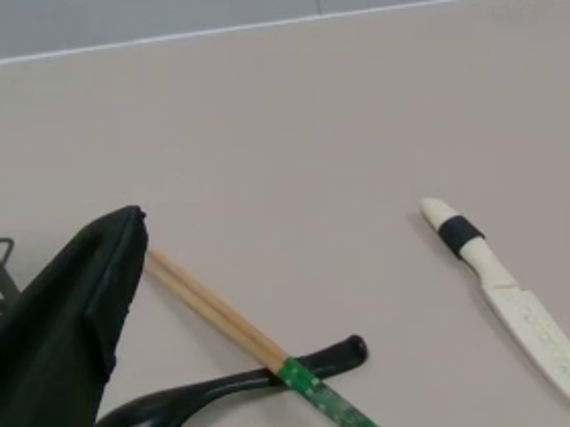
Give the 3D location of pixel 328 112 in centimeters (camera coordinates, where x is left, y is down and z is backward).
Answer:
(-4.1, -8.9, -60.6)

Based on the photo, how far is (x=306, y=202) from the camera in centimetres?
49.9

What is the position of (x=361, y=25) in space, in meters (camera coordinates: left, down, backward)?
(-0.087, -0.209, -0.760)

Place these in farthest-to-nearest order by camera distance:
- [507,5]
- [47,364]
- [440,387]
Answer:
[507,5] > [440,387] > [47,364]

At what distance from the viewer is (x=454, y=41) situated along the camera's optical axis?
711 mm

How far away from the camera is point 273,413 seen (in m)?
0.349

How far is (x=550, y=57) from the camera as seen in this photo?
0.662 meters

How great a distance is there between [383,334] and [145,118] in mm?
341

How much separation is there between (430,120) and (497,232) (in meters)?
0.163

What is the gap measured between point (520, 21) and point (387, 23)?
0.483 feet

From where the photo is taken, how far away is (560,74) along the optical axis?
631mm

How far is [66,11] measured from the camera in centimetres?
74.3

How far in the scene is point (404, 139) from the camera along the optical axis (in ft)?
1.835

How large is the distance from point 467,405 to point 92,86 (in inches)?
19.92

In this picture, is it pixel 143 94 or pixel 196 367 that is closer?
pixel 196 367

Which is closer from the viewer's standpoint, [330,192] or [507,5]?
[330,192]

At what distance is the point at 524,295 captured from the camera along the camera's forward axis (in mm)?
384

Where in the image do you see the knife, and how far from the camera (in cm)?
(524, 312), 37.5 cm
